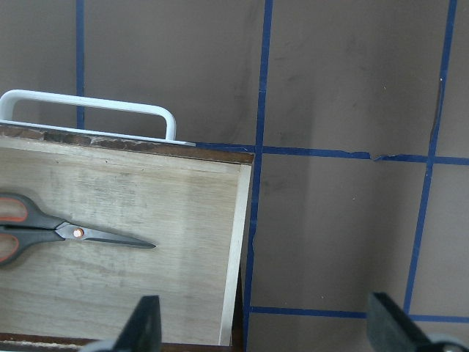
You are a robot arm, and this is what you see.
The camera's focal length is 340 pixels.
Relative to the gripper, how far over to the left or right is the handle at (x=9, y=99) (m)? Seen from the wrist camera, the handle at (x=9, y=99) is offset from the fingertips by 0.223 metres left.
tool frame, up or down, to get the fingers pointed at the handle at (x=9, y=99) In gripper coordinates, the vertical direction toward the handle at (x=9, y=99) is up.
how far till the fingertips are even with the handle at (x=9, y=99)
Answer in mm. Along where the gripper points, the separation between its tips and the handle at (x=9, y=99) is 162 millimetres.
